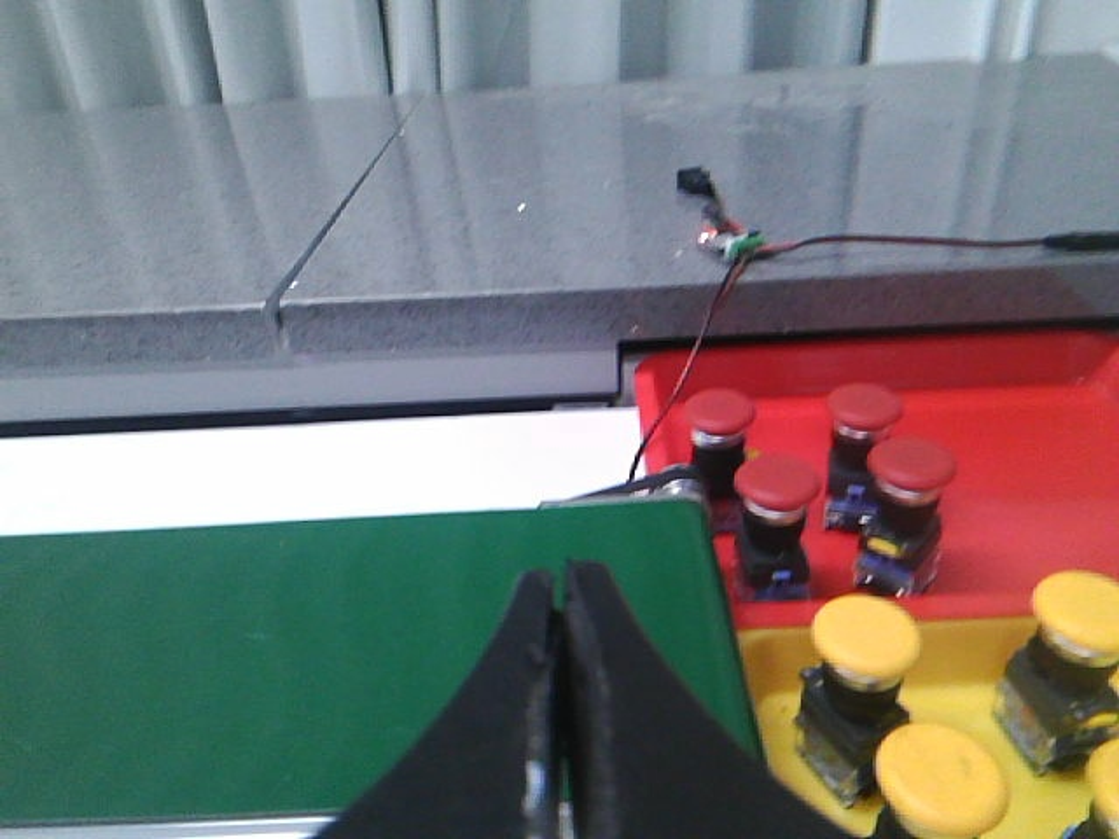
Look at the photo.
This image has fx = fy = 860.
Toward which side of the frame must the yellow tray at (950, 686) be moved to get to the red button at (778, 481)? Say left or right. Left
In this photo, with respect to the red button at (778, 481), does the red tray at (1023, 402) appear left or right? Right
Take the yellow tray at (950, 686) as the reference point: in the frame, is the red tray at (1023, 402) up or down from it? Up
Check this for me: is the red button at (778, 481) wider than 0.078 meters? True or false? False
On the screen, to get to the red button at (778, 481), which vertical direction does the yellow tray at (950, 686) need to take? Up
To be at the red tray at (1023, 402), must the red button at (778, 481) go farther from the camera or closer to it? Farther
